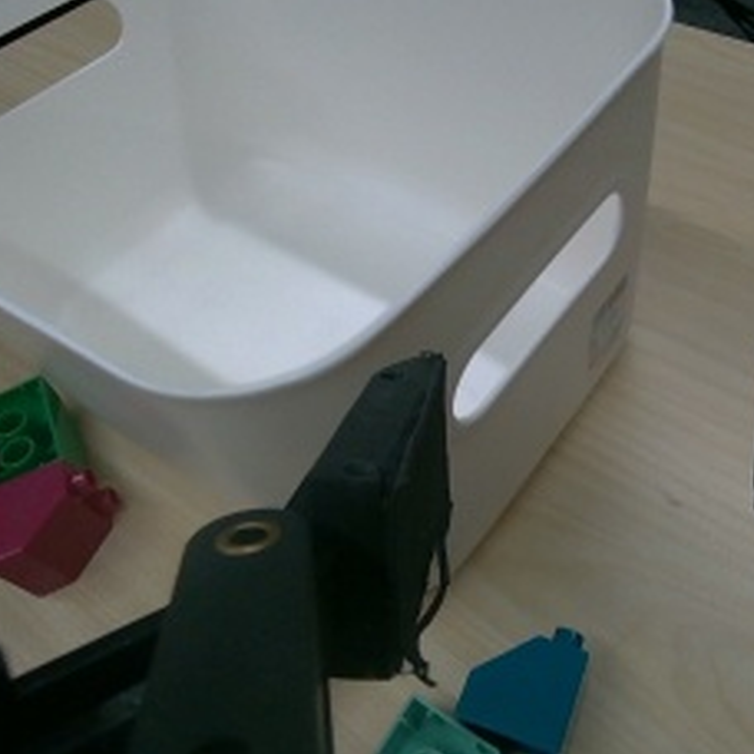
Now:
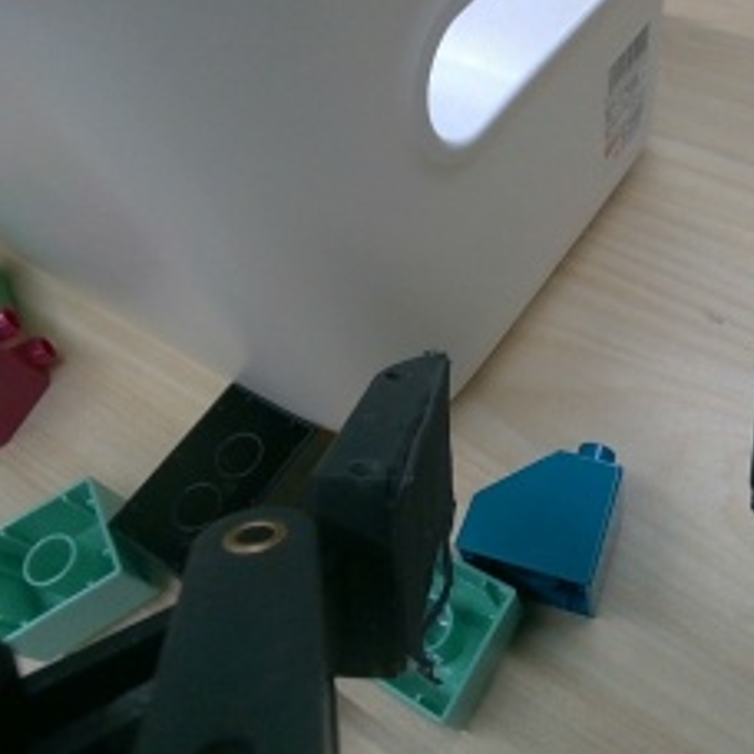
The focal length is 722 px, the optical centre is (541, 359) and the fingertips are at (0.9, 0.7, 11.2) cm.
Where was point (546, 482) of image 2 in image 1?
[529, 662]
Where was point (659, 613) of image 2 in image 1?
out of view
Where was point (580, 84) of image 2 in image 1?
[570, 337]
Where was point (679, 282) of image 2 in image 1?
[647, 467]
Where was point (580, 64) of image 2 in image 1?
[571, 324]
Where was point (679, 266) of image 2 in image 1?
[648, 451]
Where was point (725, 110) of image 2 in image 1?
[694, 304]
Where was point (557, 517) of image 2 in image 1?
[536, 693]
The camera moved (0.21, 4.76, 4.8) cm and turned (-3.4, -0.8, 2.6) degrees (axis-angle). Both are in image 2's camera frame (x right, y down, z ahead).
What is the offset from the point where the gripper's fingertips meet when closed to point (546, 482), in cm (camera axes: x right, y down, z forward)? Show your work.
Same point in image 1: (529, 662)
Lens distortion: small
Without the rotation = (529, 662) rotated by (3.4, 0.8, -2.6) degrees = (552, 613)
Disparity in y = 613 − 482 = 131 px
Pixels from centre = 613 − 359 = 254 px
Depth = (focal length × move down − pixels from centre × move ahead) / disparity = (722 × 4.76 − 254 × 4.8) / 131 = (3436.72 − 1219.2) / 131 = 2217.52 / 131 = 16.9 cm
Right of the camera = (x − centre x) × depth / focal length = (546 − 541) × 16.9 / 722 = 0.1 cm
Down from the camera = (y − centre y) × depth / focal length = (482 − 359) × 16.9 / 722 = 2.9 cm
Offset = (right, down, depth) − fingertips = (0.1, 2.9, 16.9) − (0.9, 0.7, 11.2) = (-0.8, 2.2, 5.7) cm
Between the fingers? no
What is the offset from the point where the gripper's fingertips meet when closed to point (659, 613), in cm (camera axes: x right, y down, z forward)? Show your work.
Same point in image 1: out of view, so can't triangulate
Estimated depth ≈ 17.7 cm
Right of the camera = (x − centre x) × depth / focal length = (659 − 541) × 17.7 / 722 = 2.9 cm
Down from the camera = (y − centre y) × depth / focal length = (613 − 359) × 17.7 / 722 = 6.2 cm
Offset = (right, down, depth) − fingertips = (2.9, 6.2, 17.7) − (0.9, 0.7, 11.2) = (2.0, 5.5, 6.5) cm
Between the fingers? no
